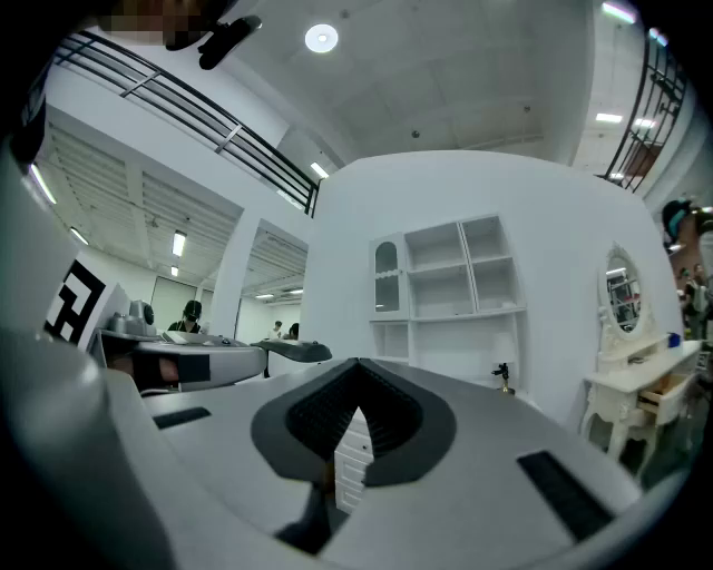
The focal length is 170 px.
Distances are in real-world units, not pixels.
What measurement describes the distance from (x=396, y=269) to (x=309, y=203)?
239.3cm

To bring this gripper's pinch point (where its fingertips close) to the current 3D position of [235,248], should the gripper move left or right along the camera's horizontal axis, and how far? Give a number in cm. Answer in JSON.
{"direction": "left", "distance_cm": 124.8}

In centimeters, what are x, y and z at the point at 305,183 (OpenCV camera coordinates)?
(-99.9, -192.4, 298.5)

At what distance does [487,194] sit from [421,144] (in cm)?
389.7

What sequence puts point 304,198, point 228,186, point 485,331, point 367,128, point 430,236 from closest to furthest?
point 485,331
point 430,236
point 228,186
point 304,198
point 367,128

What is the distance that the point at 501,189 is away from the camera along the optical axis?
1.09 meters

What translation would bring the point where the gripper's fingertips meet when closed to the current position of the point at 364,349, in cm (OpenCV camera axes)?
(8.1, 54.8, 130.0)

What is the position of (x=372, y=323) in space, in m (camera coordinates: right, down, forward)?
(0.115, 0.307, 1.169)

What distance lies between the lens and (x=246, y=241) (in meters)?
1.64

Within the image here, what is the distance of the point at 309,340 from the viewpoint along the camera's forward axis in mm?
1838

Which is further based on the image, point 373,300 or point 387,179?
point 387,179

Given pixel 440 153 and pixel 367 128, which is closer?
pixel 440 153

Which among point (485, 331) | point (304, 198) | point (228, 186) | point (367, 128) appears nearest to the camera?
point (485, 331)

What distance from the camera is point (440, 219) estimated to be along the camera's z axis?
1.35m

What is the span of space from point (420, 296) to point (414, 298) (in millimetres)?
84

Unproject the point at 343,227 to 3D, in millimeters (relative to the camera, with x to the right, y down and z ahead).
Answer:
(-161, -669, 2075)

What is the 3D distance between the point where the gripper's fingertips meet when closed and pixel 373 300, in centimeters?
110.6

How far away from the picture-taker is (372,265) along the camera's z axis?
1296 mm

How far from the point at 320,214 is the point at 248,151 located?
1.55 meters

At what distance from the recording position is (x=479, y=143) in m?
2.94

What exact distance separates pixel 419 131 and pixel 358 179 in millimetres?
3005

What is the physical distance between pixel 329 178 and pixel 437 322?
9.706 ft

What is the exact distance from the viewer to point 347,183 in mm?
2406

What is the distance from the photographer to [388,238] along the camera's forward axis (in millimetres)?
1287

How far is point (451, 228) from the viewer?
3.573 ft

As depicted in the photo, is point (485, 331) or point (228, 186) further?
point (228, 186)

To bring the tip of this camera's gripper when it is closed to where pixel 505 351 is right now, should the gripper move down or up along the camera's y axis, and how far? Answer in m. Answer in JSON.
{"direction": "down", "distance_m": 0.363}
